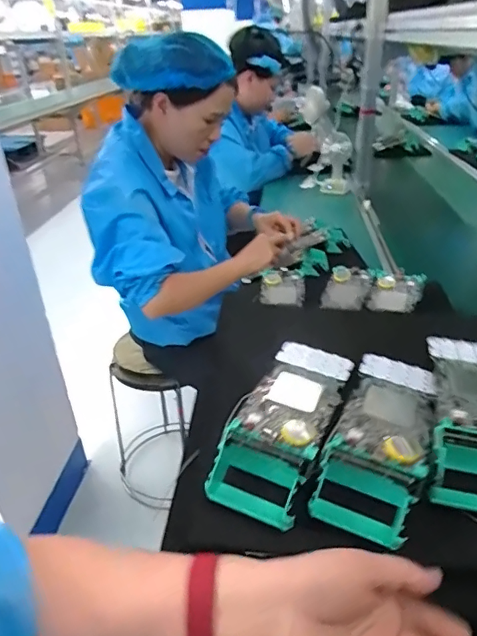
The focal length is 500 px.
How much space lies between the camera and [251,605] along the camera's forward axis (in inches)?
11.80

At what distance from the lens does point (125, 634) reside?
30.8cm

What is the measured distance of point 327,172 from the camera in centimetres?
180.7

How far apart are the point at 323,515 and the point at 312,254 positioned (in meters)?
0.796

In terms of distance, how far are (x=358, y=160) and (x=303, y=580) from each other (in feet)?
5.183

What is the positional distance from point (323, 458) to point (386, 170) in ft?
6.843

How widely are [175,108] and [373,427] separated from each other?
846mm

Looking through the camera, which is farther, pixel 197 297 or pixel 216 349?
pixel 216 349

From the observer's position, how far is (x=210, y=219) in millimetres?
1299

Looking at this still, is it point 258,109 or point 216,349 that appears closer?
point 216,349

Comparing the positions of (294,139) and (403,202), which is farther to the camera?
(403,202)

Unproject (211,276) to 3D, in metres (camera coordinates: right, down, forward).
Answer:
(-0.054, -0.082, 1.017)

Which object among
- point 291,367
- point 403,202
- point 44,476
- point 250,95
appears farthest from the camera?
point 403,202

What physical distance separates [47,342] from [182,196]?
0.564 meters

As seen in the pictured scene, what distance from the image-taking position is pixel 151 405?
5.250 feet

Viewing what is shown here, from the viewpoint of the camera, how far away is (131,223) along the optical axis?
96.9 cm

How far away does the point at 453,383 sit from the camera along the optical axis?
0.411m

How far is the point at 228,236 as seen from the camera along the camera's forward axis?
1382 millimetres

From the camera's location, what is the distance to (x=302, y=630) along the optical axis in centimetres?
29.1

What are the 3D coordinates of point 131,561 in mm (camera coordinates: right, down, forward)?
(-75, 171, 341)

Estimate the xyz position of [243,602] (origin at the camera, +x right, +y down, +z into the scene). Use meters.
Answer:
(0.003, 0.179, 0.303)

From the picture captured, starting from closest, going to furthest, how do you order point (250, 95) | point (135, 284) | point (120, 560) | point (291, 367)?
point (120, 560), point (291, 367), point (135, 284), point (250, 95)

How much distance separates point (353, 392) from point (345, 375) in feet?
0.115
